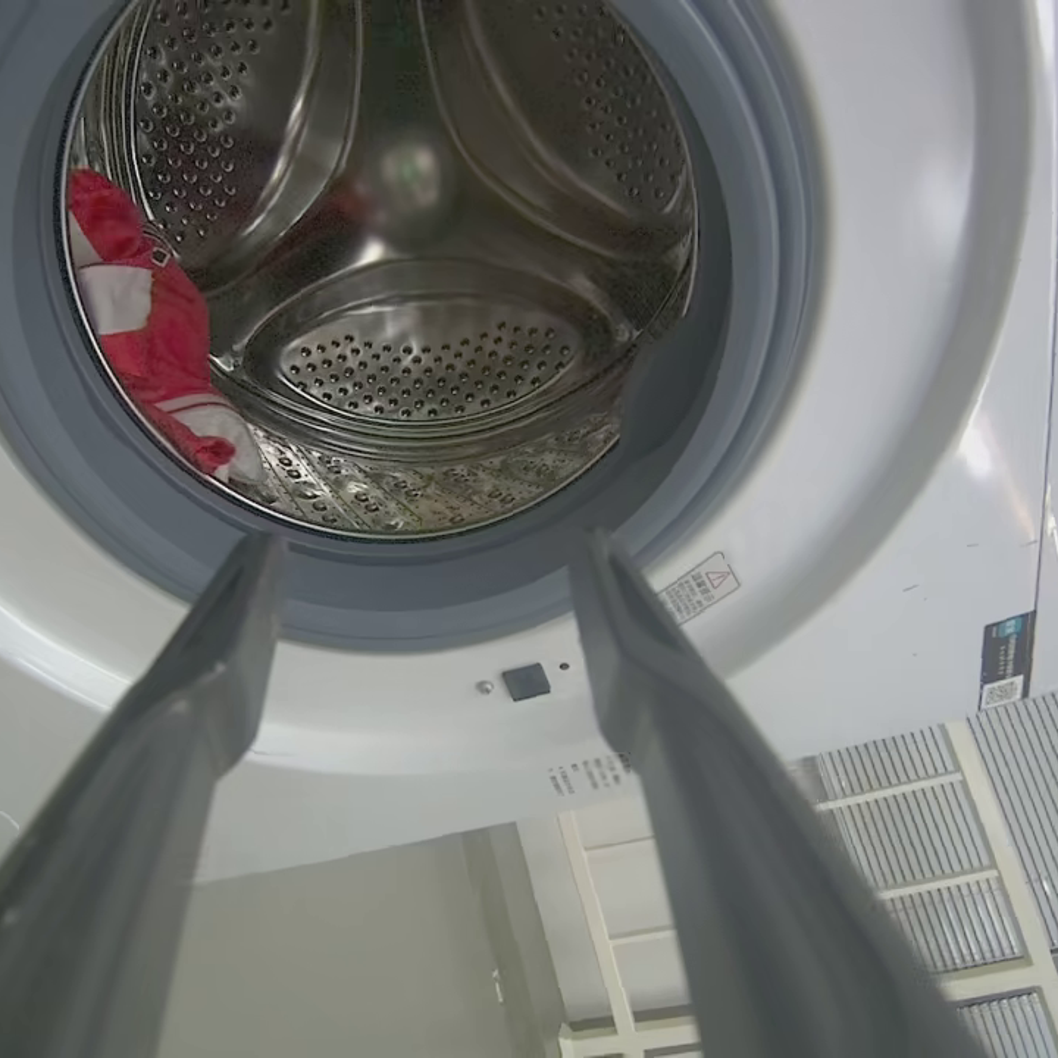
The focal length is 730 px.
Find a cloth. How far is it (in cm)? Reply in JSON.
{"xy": [144, 306], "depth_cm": 45.0}
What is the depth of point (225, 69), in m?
0.578
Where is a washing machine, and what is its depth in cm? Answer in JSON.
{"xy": [614, 252], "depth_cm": 62.5}
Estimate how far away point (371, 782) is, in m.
0.413
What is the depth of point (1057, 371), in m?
0.277
